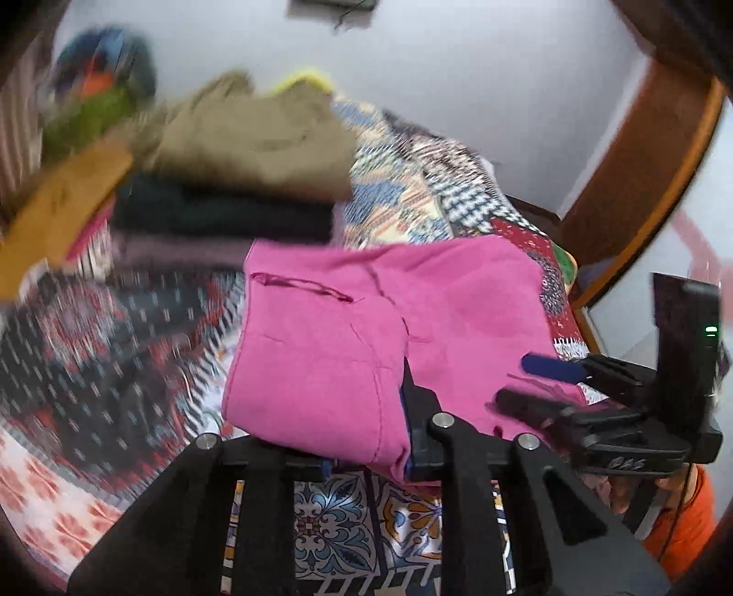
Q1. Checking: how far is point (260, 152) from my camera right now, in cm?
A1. approx. 22.0 cm

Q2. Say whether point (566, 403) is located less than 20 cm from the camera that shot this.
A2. yep

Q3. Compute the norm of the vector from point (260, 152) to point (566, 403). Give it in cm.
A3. approx. 29.9 cm

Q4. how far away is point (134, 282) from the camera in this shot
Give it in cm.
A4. approx. 22.7 cm

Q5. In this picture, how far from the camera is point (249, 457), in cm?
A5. approx. 6.3 cm

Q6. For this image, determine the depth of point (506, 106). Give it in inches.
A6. approx. 50.0 in

